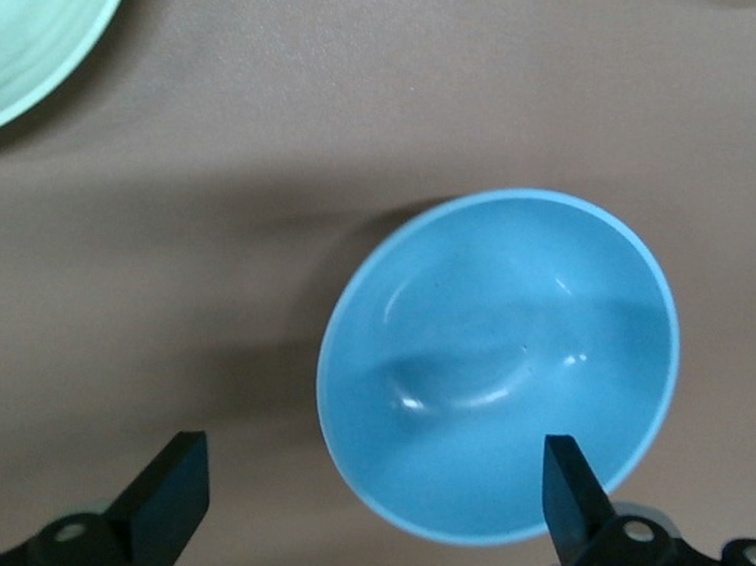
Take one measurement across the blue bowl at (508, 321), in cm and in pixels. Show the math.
True size ≈ 13.0 cm
Edge pixels: (336, 463), (657, 265)
Size in pixels = √((657 − 336)² + (463 − 265)²) = 377 px
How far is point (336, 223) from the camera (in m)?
0.233
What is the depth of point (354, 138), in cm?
22.8
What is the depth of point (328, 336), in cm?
18.3
